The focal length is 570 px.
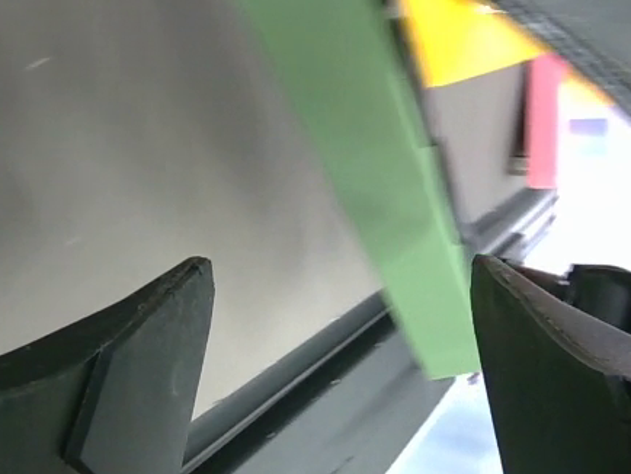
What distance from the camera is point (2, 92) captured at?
14.3 centimetres

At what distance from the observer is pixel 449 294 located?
0.193 meters

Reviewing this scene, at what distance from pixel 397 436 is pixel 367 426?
0.215ft

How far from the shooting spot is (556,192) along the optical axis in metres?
0.811

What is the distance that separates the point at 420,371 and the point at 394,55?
369 millimetres

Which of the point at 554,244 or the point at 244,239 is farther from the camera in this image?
the point at 554,244

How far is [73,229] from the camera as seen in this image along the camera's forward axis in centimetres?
17.0

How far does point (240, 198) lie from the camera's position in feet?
0.756

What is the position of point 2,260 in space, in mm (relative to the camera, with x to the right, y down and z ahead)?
(-83, 6, 154)

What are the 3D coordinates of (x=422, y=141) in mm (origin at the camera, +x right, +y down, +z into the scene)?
(28, -25, 144)

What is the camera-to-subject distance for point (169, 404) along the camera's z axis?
0.117 m

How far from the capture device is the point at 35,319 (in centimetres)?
16.7

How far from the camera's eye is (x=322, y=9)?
116 mm

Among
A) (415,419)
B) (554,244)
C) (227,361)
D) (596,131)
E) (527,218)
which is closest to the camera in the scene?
(227,361)

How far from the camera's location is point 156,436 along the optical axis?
0.109 meters

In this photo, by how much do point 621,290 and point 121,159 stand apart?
1.461 feet

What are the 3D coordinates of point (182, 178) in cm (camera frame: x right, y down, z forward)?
(-4.7, -2.1, 20.1)

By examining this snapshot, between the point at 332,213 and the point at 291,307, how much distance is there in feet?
0.171

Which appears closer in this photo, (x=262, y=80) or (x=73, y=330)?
(x=73, y=330)

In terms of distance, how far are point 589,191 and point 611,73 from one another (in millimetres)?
749

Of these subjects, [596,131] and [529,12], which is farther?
[596,131]

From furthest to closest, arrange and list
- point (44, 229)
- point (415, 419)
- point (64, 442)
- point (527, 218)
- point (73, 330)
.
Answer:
point (527, 218) > point (415, 419) > point (44, 229) > point (73, 330) > point (64, 442)

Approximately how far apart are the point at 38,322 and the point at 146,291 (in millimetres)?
69
